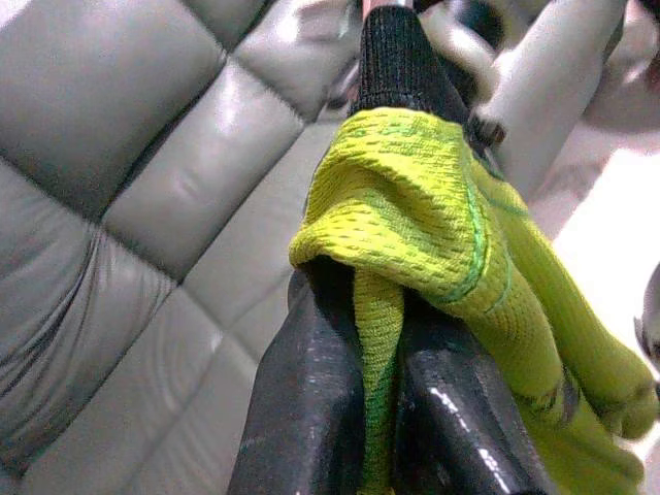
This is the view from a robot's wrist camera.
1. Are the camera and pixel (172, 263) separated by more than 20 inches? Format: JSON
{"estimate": true}
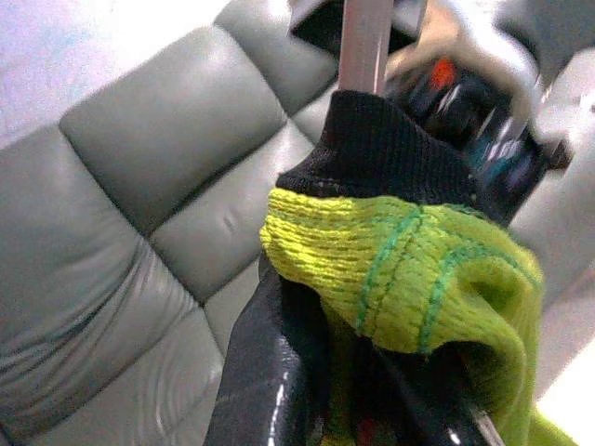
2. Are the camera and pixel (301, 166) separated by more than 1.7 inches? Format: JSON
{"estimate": true}
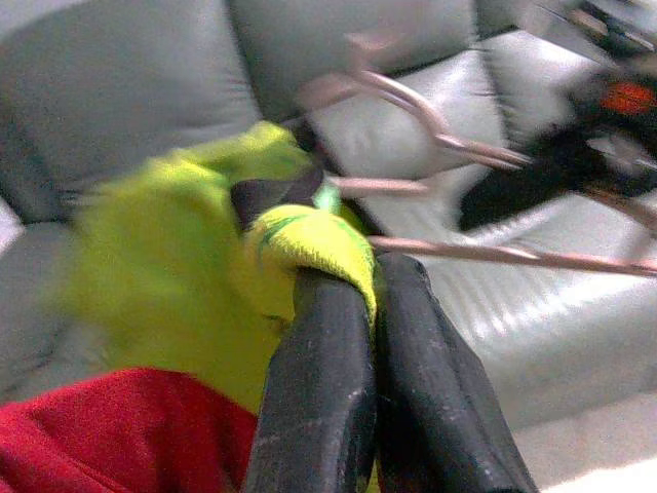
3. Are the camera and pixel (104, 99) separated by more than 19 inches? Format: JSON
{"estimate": true}
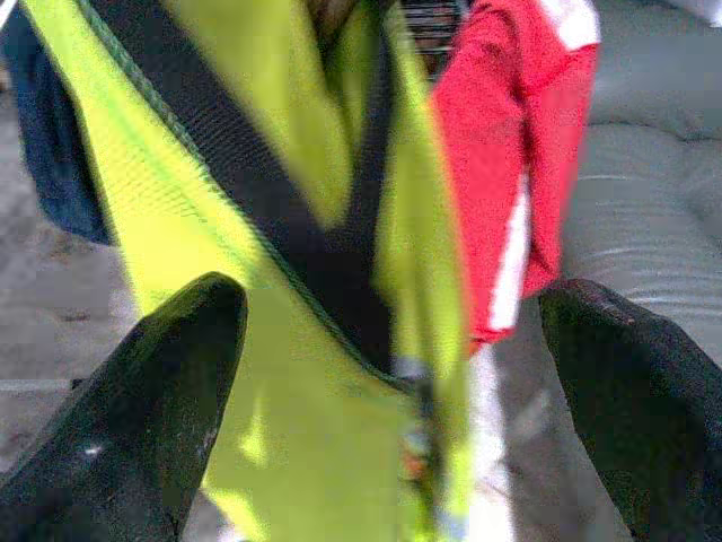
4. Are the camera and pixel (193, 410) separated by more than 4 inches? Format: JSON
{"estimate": false}
